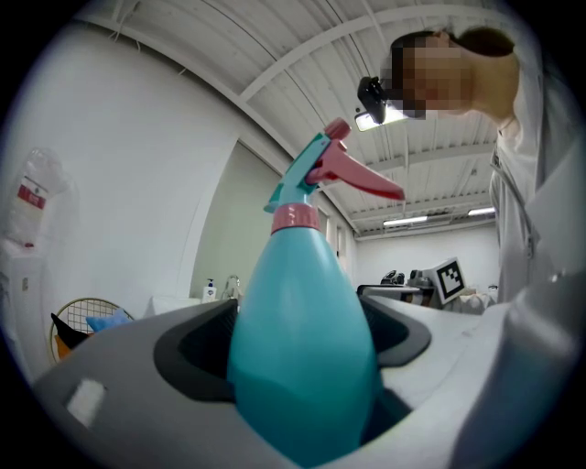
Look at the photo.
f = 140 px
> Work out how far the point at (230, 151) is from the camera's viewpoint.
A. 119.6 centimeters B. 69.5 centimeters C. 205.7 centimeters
A.
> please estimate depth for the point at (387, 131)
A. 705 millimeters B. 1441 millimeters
B.
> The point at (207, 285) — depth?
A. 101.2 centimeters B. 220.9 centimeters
A.
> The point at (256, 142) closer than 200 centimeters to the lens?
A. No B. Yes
B.
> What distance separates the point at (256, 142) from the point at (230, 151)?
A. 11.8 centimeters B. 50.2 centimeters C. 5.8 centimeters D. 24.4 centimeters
B.
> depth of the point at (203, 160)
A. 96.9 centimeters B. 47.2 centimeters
A.
